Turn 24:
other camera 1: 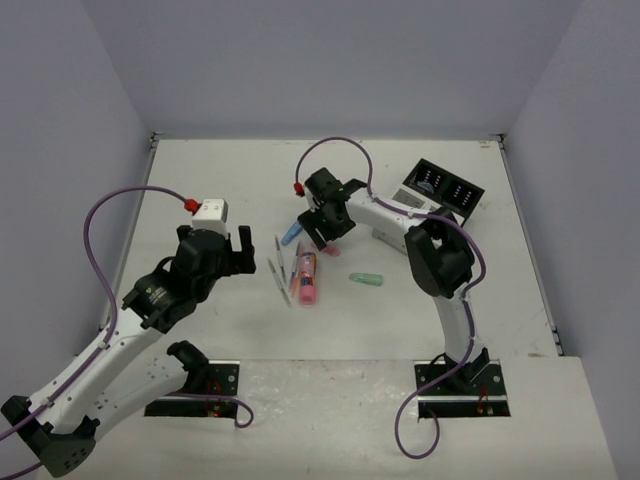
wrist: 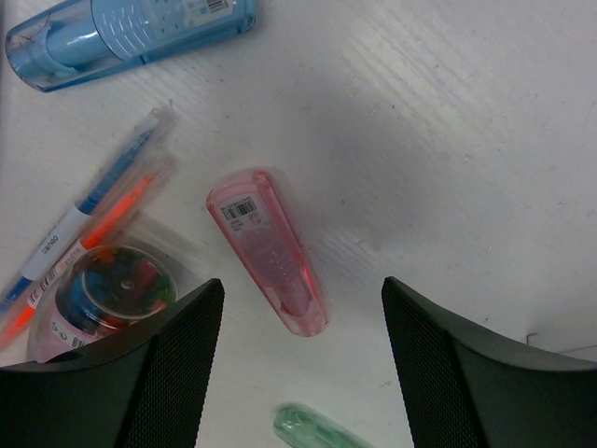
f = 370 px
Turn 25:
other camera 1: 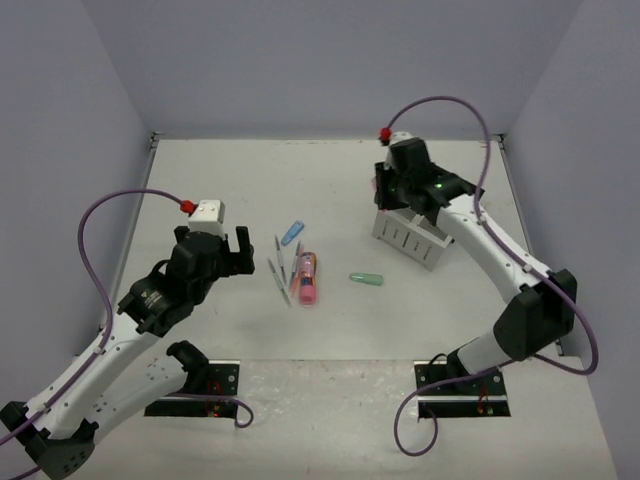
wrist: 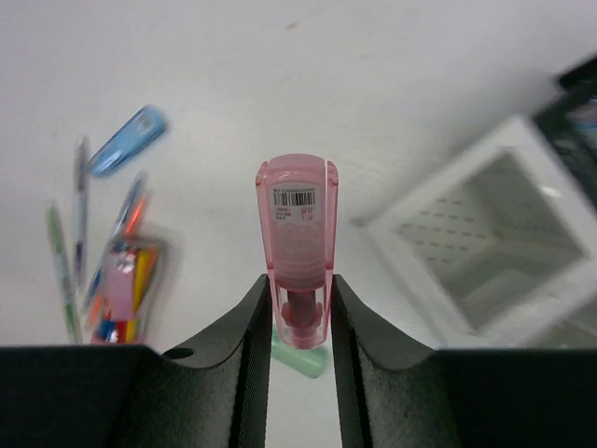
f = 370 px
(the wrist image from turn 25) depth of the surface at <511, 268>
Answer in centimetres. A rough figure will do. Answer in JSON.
{"answer_cm": 24}

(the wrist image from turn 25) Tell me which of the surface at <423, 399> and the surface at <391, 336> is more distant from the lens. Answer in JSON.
{"answer": "surface at <391, 336>"}

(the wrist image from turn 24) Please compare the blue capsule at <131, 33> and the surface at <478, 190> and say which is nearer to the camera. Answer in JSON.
{"answer": "blue capsule at <131, 33>"}

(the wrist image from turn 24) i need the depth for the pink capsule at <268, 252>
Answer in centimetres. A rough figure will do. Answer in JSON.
{"answer_cm": 15}

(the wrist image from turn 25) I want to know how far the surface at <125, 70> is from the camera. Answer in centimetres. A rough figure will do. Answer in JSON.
{"answer_cm": 34}

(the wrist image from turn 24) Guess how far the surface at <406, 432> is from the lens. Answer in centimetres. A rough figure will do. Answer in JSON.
{"answer_cm": 23}

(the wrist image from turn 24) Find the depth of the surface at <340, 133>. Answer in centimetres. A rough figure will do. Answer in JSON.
{"answer_cm": 14}

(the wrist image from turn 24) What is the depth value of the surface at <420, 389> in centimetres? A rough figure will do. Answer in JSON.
{"answer_cm": 10}

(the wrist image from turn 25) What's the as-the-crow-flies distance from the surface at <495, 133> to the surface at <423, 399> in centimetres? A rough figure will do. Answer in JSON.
{"answer_cm": 19}

